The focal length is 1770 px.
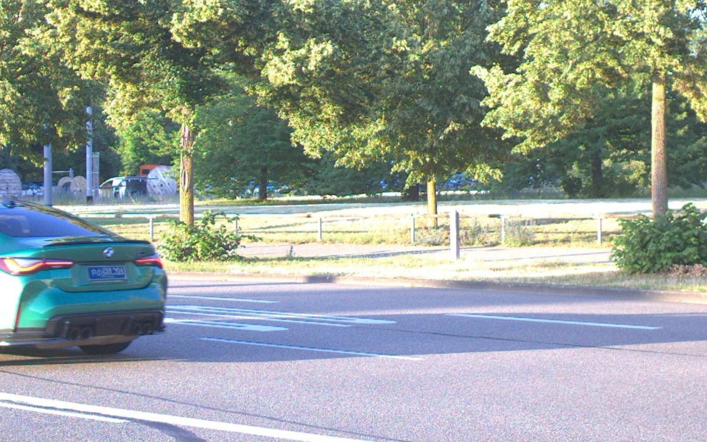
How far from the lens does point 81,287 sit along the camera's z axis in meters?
13.8

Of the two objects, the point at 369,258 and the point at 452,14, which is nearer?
the point at 369,258

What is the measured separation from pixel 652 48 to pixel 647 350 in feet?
34.5

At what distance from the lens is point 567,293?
2541 centimetres

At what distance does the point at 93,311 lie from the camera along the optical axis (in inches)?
542

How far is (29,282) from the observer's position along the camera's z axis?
1394 centimetres

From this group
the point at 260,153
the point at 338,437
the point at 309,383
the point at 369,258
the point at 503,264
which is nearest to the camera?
the point at 338,437

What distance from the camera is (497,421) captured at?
11534mm

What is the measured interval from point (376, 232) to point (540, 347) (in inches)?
983

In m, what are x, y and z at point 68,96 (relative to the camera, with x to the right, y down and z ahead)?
(-7.53, -3.28, 46.44)

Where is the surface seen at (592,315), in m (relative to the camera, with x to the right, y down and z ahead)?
(2.87, 1.13, 21.30)

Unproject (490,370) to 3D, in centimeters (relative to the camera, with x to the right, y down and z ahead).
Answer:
(114, 123, 1479)

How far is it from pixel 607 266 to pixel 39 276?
57.5 ft

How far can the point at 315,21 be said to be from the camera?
31.9 m

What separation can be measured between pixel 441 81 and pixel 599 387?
2677 cm

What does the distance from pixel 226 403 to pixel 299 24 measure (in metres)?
20.6

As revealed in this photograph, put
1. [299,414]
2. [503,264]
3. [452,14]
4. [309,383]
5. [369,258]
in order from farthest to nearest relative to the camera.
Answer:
[452,14] > [369,258] > [503,264] > [309,383] > [299,414]

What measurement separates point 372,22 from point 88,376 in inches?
783

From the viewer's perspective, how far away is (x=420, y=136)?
3846 centimetres

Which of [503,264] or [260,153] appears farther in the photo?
[260,153]

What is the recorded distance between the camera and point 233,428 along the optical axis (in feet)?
36.0

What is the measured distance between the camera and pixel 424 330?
18.9 meters

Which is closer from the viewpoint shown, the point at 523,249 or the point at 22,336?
the point at 22,336
